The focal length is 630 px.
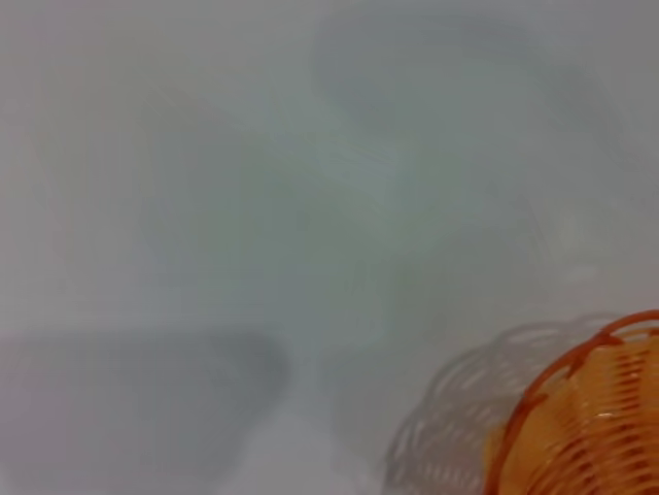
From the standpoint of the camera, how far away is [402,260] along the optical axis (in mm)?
255

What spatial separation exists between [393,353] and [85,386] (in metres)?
0.11

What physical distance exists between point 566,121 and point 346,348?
151 mm

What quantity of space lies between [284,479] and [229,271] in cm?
7.8

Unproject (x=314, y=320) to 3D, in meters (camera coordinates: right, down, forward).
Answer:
(-0.003, 0.027, 0.240)

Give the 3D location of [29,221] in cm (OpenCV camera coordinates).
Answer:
(-11.0, -1.1, 23.8)

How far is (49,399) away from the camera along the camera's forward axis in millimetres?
217

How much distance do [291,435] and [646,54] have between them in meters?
0.25

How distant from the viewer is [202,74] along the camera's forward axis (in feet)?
0.90

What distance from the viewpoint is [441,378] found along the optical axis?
0.24 metres

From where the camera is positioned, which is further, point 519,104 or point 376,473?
point 519,104

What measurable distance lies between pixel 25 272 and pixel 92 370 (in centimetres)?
4.5

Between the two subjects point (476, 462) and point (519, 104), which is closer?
point (476, 462)

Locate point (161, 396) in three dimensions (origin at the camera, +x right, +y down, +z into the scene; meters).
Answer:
(-0.057, 0.052, 0.222)

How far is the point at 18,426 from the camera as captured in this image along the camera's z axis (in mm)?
213

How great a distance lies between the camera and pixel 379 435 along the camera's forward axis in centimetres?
22.8

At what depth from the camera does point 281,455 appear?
22.1cm

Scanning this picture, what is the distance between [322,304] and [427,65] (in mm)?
127

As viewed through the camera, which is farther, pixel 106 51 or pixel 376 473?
pixel 106 51

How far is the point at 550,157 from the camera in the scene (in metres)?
0.28

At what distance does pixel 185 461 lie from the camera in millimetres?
216
